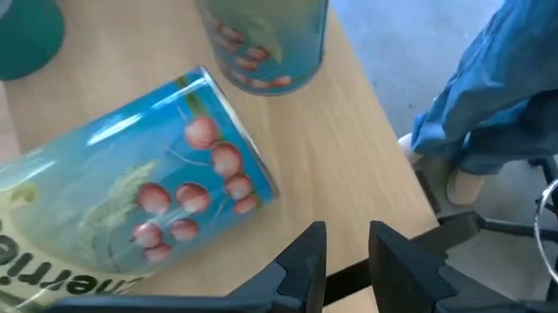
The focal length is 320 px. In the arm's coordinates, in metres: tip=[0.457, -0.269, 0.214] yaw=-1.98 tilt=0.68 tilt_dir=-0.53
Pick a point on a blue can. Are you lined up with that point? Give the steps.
Blue can: at (137, 215)
Going straight down, the gripper lands at: (324, 252)
Gap right in the image ≈ -0.074 m
Gap up in the image ≈ 0.006 m
Image right, in the arm's axes = (cos(yaw), sin(yaw)) = (cos(-1.98), sin(-1.98)) = (-0.398, -0.917)
Image up, in the arm's axes = (-sin(yaw), cos(yaw)) = (0.917, -0.398)
Move = gap right × image right + gap up × image up = -0.074 × (-0.398, -0.917) + 0.006 × (0.917, -0.398) = (0.035, 0.065) m
Target = tip + move = (0.457, -0.269) + (0.035, 0.065) = (0.492, -0.204) m
Length of the move = √(0.035² + 0.065²) = 0.074 m
Lined up (within 0.02 m)? 0.074 ≥ 0.02, so no
